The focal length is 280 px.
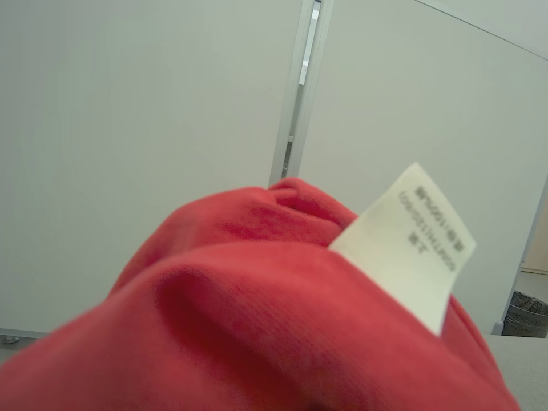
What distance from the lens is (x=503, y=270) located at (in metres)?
0.997

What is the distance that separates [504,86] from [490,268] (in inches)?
26.40

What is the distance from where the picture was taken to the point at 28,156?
0.753 metres

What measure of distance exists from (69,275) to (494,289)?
4.736 ft

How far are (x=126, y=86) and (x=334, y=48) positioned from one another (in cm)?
58.0

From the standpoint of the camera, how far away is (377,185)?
0.880 meters

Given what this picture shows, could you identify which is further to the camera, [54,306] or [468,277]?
[468,277]

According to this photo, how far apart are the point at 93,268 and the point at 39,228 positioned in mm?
171

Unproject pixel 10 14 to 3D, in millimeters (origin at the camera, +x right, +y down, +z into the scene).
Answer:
(-629, -456, 682)

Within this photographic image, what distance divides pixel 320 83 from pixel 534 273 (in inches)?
150.69

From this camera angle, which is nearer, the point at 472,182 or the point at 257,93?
the point at 257,93

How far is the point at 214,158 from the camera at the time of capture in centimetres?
80.9

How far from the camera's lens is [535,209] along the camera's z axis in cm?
97.2

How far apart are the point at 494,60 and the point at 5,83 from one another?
1427mm

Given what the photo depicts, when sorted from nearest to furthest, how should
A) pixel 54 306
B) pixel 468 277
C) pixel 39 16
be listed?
1. pixel 39 16
2. pixel 54 306
3. pixel 468 277

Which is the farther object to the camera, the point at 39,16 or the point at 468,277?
the point at 468,277

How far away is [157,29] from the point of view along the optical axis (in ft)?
2.407

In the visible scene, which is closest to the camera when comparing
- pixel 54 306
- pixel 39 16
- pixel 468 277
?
pixel 39 16

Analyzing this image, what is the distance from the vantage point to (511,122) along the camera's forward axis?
906mm

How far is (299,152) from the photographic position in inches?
33.03

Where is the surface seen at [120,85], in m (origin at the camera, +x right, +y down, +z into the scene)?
(-0.393, -0.309, 0.748)

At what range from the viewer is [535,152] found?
939mm

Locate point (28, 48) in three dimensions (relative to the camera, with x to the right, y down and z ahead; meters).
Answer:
(-0.595, -0.382, 0.704)
